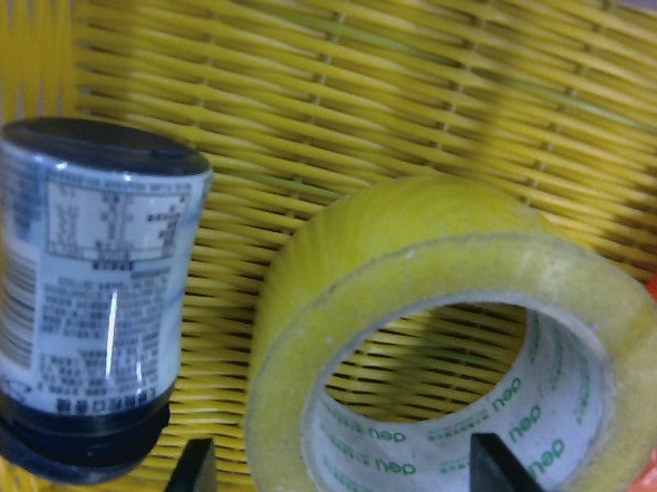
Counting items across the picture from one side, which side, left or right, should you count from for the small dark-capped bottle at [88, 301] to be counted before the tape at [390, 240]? Left.
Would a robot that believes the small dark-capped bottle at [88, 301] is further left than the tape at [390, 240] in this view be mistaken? No.
